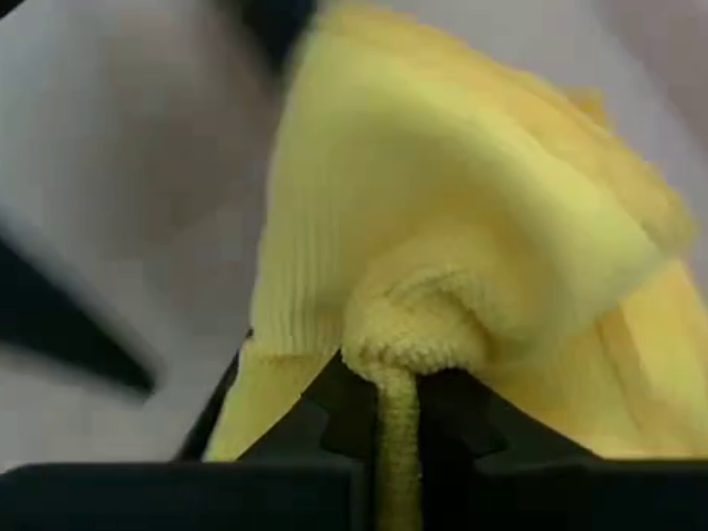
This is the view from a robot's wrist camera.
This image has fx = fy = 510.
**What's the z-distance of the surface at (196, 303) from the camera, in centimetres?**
12.7 centimetres from the camera.

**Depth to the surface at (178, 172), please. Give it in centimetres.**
Somewhere near 13.4 centimetres.

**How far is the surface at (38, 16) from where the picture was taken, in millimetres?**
I'd estimate 146 millimetres.

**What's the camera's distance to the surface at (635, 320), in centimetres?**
That's 11.1 centimetres.

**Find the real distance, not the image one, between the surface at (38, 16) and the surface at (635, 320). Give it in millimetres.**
Around 181 millimetres, point to point.

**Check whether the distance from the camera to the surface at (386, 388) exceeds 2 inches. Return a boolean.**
true

